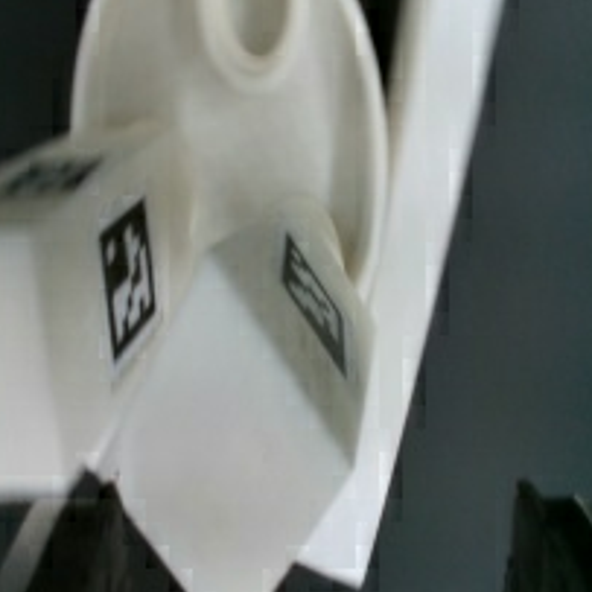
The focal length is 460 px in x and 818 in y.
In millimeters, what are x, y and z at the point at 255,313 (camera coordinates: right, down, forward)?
(-7, 2, 84)

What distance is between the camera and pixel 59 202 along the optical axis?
0.103 m

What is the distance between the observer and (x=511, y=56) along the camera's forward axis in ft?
0.564

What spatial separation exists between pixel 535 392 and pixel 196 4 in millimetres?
164

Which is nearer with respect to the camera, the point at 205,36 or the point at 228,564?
the point at 228,564

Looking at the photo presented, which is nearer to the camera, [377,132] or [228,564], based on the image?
[228,564]

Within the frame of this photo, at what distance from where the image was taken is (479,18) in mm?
142

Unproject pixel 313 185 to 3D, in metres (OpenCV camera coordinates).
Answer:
(0.007, -0.024, 0.173)

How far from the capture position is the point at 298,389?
86 millimetres

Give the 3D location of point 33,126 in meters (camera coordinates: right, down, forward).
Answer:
(-0.100, -0.036, 0.175)

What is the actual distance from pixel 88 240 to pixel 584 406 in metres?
0.199

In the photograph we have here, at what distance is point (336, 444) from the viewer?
88 millimetres

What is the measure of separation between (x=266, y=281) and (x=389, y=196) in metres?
0.071

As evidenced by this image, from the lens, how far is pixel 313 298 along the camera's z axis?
11.3 cm

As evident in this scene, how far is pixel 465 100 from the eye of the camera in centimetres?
14.7

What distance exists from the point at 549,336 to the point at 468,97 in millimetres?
83

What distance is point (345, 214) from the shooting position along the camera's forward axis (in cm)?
17.2

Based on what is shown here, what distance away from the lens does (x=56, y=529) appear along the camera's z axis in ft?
0.237

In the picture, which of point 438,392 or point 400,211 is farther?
point 438,392

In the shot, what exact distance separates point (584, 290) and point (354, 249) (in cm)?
10.0

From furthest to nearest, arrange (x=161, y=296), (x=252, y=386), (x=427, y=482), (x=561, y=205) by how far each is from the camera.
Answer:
(x=427, y=482) > (x=561, y=205) > (x=161, y=296) > (x=252, y=386)

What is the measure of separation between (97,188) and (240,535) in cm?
5.9

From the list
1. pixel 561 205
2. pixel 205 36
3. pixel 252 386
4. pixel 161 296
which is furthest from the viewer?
pixel 561 205
